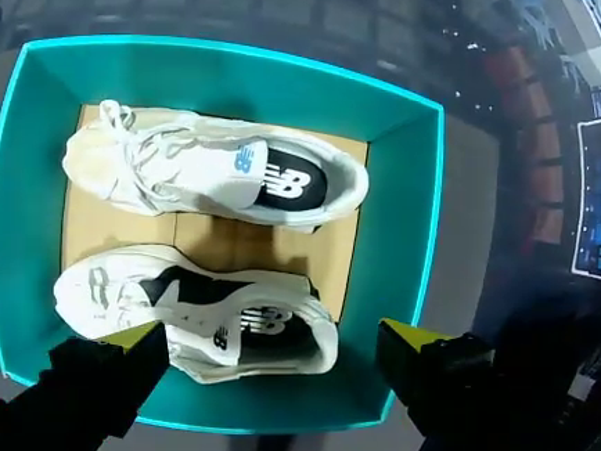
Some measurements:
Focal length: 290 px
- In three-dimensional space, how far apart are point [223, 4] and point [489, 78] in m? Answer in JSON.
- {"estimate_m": 0.487}
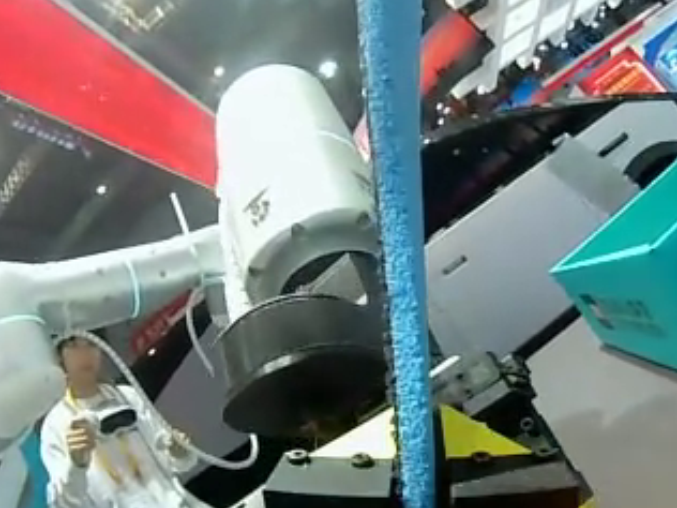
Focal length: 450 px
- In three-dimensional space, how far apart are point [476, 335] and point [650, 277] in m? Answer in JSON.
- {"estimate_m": 2.268}
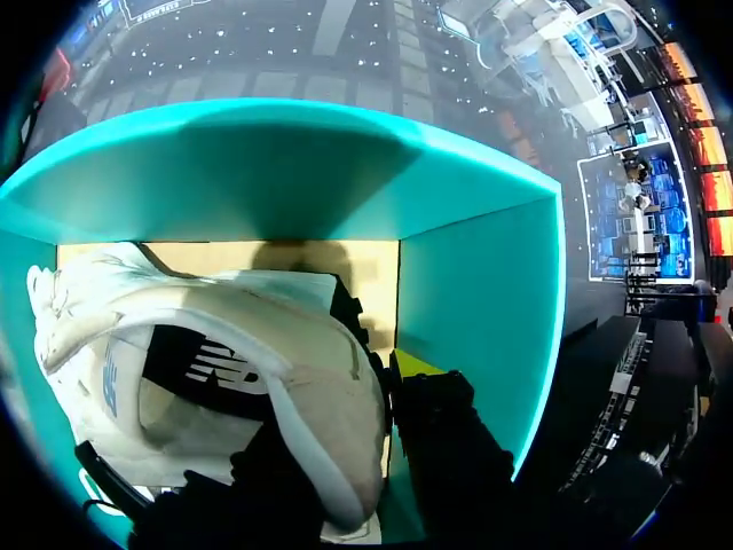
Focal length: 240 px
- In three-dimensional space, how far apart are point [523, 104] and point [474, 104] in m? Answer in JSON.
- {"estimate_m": 0.160}
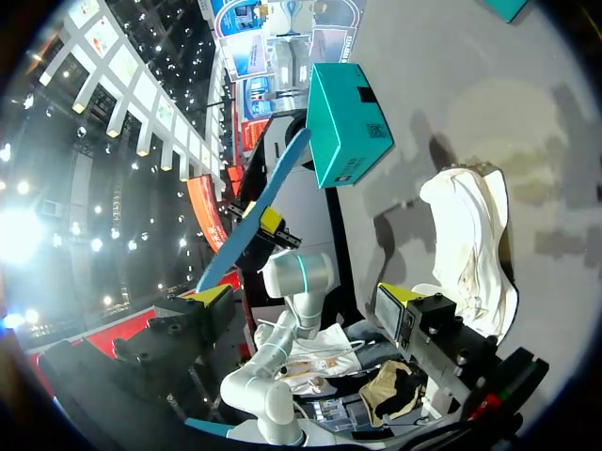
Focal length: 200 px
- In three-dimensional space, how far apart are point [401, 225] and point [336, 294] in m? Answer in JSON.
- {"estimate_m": 2.330}
